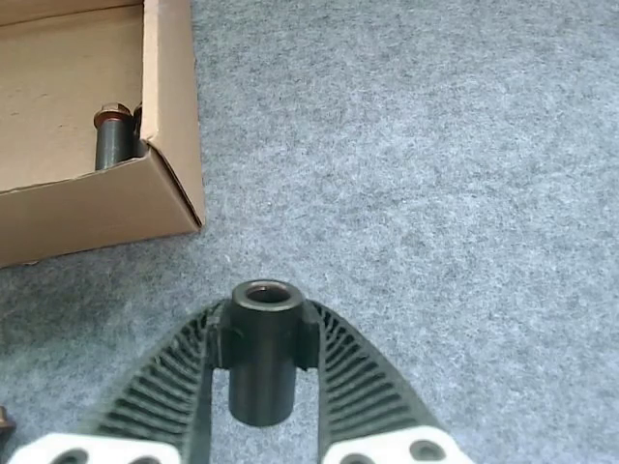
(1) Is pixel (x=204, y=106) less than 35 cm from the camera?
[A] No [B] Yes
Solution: B
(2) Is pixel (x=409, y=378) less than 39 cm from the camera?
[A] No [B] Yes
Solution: B
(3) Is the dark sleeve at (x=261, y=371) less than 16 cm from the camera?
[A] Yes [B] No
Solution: A
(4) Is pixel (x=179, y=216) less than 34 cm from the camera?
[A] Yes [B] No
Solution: A
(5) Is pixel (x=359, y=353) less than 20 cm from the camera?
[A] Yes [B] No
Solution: A
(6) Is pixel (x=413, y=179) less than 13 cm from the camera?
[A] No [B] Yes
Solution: A
